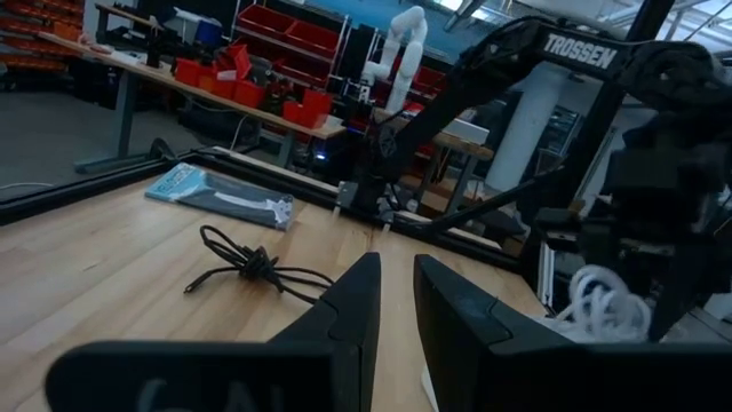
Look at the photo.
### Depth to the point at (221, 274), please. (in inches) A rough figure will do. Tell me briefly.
The point at (221, 274) has a depth from the camera of 17 inches.

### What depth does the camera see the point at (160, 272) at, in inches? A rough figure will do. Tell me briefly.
The range from the camera to the point at (160, 272) is 16 inches.

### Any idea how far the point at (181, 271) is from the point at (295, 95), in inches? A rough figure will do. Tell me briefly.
distance from the point at (181, 271) to the point at (295, 95) is roughly 93 inches

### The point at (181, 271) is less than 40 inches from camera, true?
yes

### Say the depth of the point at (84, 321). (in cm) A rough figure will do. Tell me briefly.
The z-distance from the camera to the point at (84, 321) is 31 centimeters.

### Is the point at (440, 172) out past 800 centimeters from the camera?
no

